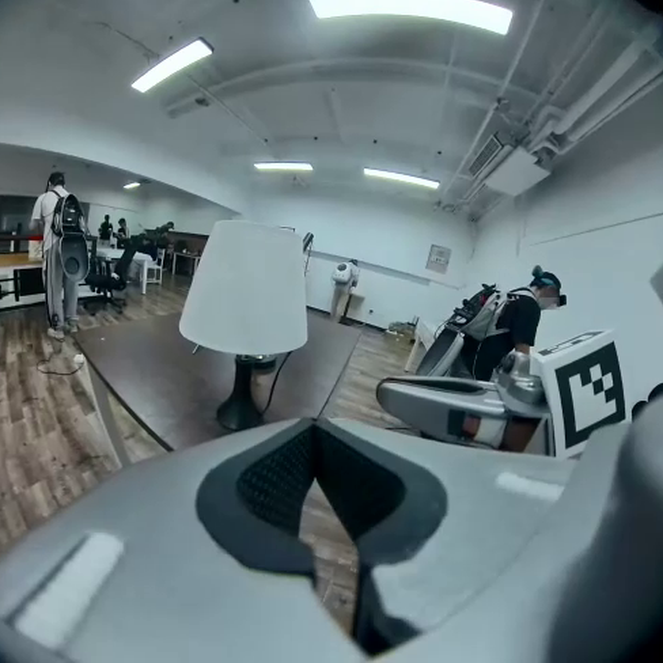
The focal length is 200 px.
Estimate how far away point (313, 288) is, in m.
4.308
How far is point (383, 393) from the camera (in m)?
0.150
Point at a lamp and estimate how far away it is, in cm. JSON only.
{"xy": [246, 296], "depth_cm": 25.4}
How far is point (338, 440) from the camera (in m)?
0.084
